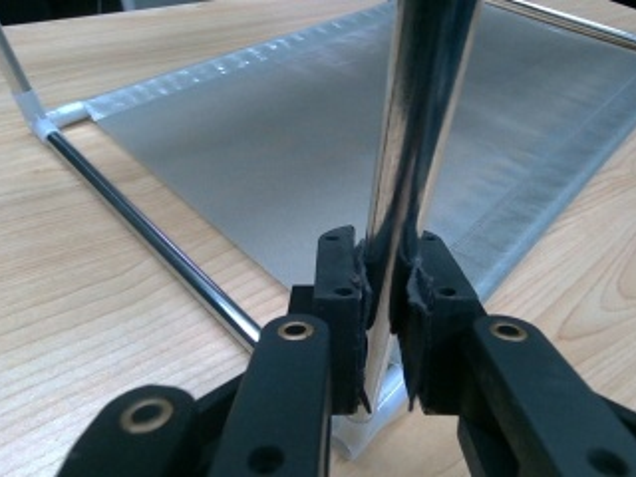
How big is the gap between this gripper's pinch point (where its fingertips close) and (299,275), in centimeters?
9.0

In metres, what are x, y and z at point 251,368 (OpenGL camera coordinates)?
(-0.010, -0.019, -0.064)

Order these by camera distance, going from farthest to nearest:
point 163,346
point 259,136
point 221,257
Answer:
point 259,136
point 221,257
point 163,346

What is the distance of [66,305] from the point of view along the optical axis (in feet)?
0.605

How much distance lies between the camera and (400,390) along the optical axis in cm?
16.0

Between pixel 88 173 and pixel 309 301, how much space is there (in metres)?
0.204

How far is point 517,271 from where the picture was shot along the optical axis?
0.205 m

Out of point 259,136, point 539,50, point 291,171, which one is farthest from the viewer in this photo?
point 539,50

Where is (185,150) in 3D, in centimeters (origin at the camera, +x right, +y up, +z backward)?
(-8.0, 5.4, -26.5)

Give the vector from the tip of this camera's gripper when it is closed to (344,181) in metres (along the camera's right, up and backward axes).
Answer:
(0.002, 0.040, -0.136)

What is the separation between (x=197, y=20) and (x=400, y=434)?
0.410m

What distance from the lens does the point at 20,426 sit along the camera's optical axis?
0.488 ft

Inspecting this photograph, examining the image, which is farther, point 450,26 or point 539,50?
point 539,50

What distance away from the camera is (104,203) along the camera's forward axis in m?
0.229

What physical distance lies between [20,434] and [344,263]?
5.28 inches

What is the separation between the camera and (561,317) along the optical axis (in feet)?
0.614

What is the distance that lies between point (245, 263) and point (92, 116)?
0.167 metres

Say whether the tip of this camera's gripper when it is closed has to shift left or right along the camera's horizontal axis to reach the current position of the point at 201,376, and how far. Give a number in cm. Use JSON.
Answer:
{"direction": "left", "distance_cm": 5.7}

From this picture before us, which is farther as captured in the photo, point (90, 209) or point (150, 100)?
point (150, 100)

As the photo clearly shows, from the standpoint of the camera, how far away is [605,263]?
21.0 cm

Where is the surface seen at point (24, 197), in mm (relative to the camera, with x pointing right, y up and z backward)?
(-153, 21, -231)

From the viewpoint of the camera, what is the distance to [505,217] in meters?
0.233

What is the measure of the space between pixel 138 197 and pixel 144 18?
266mm

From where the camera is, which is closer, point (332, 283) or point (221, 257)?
point (332, 283)

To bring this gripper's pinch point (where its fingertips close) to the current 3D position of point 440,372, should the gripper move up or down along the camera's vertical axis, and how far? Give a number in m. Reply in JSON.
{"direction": "down", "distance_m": 0.017}

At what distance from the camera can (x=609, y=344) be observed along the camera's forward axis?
0.178 metres

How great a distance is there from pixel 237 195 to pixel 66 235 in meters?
0.085
